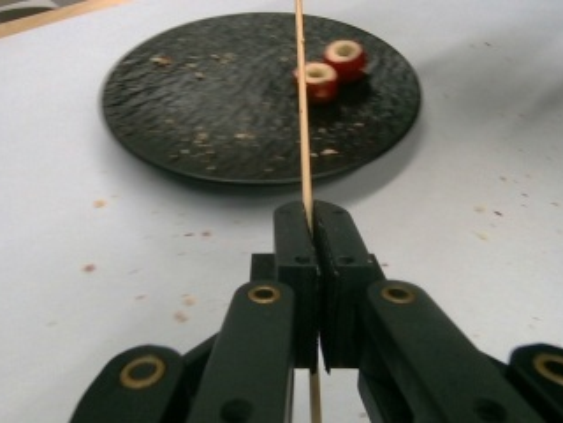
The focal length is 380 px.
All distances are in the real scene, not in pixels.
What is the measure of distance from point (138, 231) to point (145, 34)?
9.12 inches

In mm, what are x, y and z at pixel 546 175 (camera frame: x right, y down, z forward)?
(155, -21, 227)

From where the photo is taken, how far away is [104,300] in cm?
16.8

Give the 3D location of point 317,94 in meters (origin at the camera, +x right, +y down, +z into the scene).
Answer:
(0.023, -0.076, 0.247)

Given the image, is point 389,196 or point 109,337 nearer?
point 109,337

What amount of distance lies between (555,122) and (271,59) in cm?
20.3

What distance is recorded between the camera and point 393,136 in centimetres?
21.5

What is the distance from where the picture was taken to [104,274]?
177mm

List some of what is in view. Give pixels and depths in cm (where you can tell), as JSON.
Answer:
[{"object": "plate", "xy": [187, 106], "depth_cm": 24.9}, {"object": "skewer", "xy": [301, 115]}]

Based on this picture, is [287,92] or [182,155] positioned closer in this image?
[182,155]

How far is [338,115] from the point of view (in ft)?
0.810

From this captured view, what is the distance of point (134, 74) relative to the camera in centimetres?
25.9

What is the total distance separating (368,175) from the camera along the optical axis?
0.738ft

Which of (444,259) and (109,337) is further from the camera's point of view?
(444,259)

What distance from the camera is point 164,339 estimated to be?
0.157m

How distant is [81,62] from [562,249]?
35.5 cm

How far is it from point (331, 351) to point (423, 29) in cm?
36.2

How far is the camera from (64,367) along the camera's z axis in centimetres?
14.8
